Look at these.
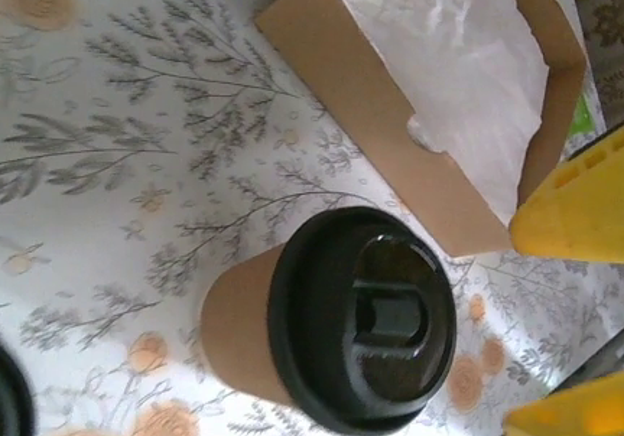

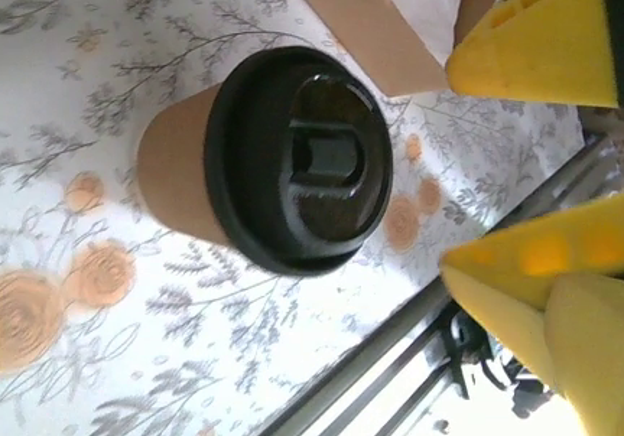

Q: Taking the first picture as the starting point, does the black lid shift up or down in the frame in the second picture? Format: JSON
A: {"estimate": "up"}
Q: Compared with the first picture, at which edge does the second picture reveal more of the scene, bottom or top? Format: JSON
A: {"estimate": "bottom"}
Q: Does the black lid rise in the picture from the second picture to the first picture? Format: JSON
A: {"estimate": "no"}
